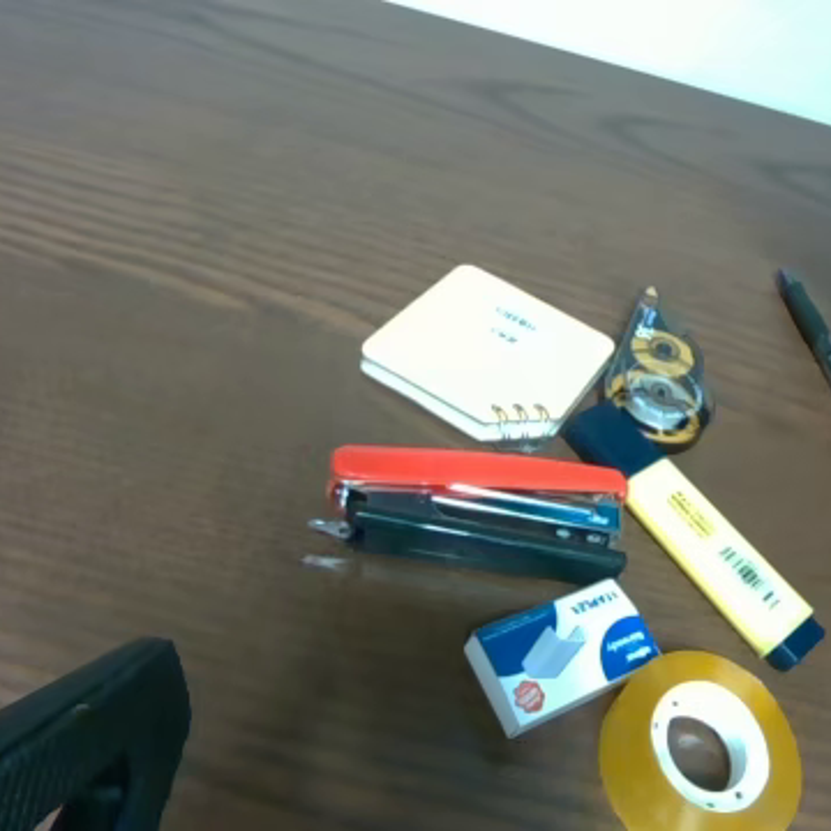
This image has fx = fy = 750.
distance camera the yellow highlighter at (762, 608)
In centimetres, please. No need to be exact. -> approximately 25 centimetres
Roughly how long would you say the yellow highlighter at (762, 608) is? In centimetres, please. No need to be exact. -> approximately 11 centimetres
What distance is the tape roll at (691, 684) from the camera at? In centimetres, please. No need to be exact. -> approximately 22 centimetres
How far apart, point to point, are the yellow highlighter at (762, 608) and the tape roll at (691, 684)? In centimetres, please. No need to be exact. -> approximately 4 centimetres
